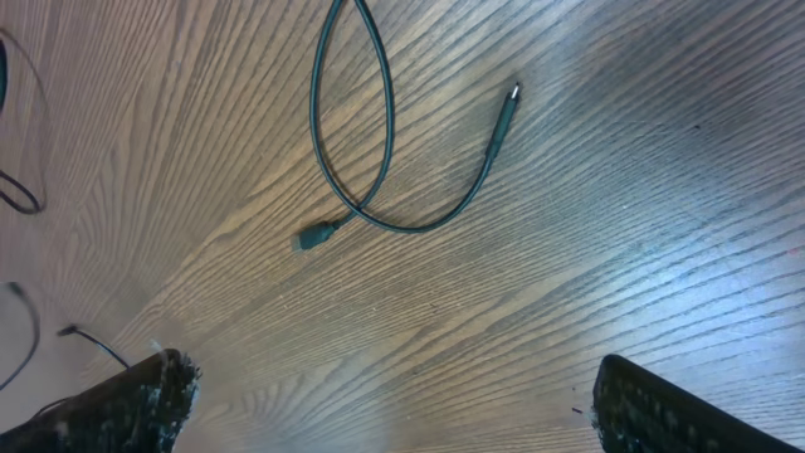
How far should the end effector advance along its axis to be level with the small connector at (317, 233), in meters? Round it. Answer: About 0.21 m along the axis.
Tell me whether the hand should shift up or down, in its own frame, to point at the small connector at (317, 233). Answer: Move the gripper down.
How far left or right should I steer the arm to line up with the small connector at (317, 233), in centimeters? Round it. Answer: Estimate: 6 cm left.
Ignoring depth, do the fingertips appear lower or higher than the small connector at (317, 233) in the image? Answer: The fingertips are lower in the image.
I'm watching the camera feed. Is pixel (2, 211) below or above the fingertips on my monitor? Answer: In the picture, pixel (2, 211) is above the fingertips.
